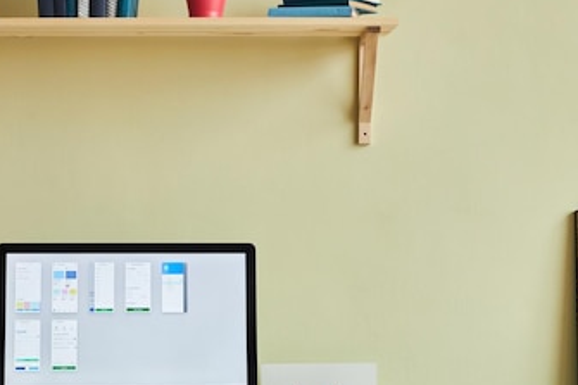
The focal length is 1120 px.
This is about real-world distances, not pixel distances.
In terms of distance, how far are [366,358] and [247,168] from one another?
60 centimetres

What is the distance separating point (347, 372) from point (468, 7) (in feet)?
3.34

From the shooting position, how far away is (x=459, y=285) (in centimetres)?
300

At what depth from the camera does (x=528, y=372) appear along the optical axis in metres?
3.01

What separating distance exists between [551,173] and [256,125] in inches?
31.7

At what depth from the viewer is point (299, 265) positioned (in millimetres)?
2969

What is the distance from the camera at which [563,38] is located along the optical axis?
3.03 metres

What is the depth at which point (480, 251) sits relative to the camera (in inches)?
118

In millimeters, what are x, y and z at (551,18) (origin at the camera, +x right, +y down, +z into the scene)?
(702, -465, 3025)

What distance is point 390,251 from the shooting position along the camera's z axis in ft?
9.81

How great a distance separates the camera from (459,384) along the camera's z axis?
2997 millimetres

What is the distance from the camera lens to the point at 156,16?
2939 mm

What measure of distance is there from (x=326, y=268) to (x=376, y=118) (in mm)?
421

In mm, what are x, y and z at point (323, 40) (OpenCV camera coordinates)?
(91, -399, 2966)

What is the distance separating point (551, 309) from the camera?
3018mm

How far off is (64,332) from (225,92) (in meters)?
0.75

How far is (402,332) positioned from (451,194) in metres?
0.39

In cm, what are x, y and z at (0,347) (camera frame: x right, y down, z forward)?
(-71, 38, 273)
